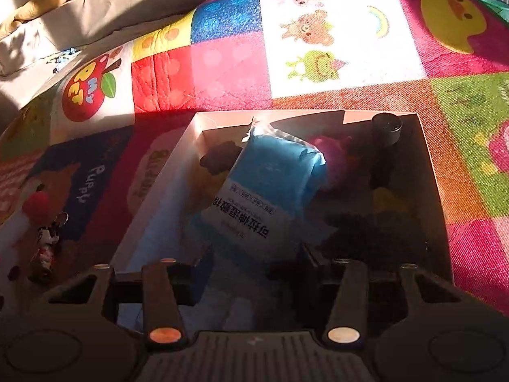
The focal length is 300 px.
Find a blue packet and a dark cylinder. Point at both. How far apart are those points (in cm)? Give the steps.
Blue packet: at (270, 185), depth ≈ 20.5 cm
Dark cylinder: at (386, 129), depth ≈ 20.8 cm
Offset in the image plane ≈ 9.6 cm
Depth offset = 20.8 − 20.5 = 0.3 cm
Total distance = √(offset in the image plane² + depth offset²) = √(9.6² + 0.3²) = 9.6 cm
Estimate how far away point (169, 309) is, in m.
0.07
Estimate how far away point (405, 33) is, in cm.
33.0
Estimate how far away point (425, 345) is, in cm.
5.0
